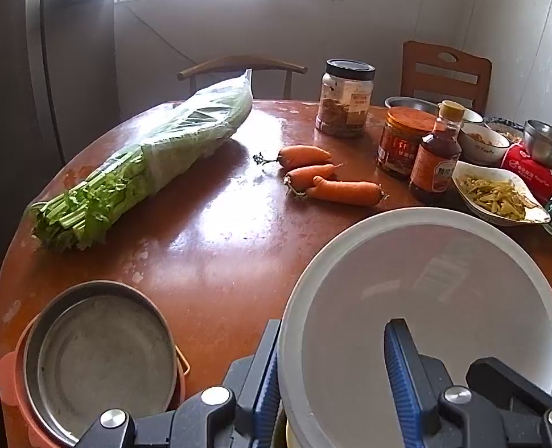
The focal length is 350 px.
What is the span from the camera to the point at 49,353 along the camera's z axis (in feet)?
0.774

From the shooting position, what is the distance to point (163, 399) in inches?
8.86

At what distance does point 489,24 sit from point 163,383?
163.1cm

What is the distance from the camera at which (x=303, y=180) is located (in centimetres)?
47.0

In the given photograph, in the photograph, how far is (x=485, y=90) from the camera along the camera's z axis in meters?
1.200

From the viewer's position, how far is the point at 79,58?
2.932 ft

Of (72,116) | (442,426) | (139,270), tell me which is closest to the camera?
(442,426)

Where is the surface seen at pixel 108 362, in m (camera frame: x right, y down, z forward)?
(-0.139, 0.107, 0.243)

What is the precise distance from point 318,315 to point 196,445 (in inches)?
2.52

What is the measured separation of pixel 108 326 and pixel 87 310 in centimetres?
2.5

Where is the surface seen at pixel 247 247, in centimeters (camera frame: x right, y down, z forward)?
(-3.2, 2.7, 39.8)

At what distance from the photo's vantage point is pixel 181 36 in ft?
4.002

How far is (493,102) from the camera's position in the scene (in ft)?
3.915

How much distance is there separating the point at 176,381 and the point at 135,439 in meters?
0.170

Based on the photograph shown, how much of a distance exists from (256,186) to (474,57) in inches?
48.62

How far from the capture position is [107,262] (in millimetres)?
367

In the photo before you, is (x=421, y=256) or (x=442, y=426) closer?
(x=442, y=426)

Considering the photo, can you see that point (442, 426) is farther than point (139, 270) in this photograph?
No

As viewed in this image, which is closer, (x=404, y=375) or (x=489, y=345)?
(x=404, y=375)

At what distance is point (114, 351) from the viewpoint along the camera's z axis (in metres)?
0.250

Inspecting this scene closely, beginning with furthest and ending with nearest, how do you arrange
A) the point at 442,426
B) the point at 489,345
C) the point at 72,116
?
1. the point at 72,116
2. the point at 489,345
3. the point at 442,426

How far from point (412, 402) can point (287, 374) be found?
37 mm

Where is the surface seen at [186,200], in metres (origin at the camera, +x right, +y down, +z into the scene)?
(-0.122, -0.031, 0.462)
